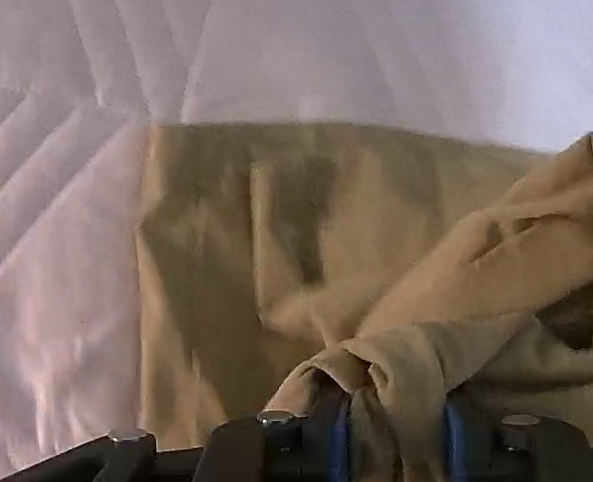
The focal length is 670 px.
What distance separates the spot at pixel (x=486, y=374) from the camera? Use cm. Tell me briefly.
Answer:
Depth: 14.7 centimetres.
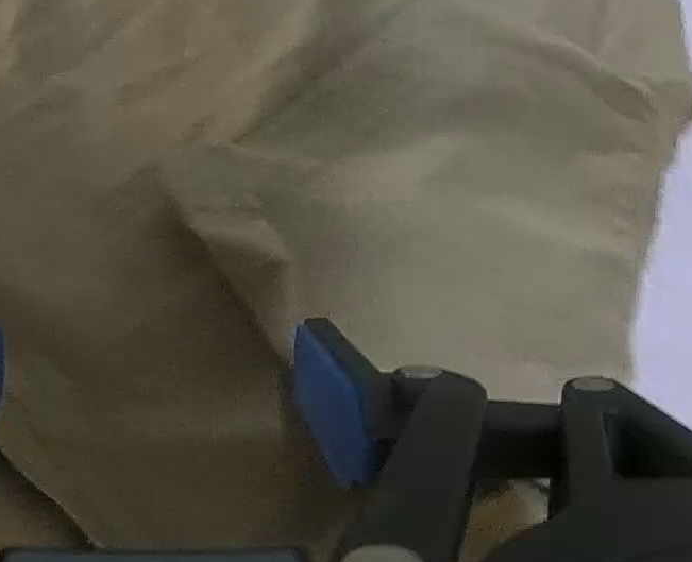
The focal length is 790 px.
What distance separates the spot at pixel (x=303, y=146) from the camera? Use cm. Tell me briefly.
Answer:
Depth: 26.2 centimetres.
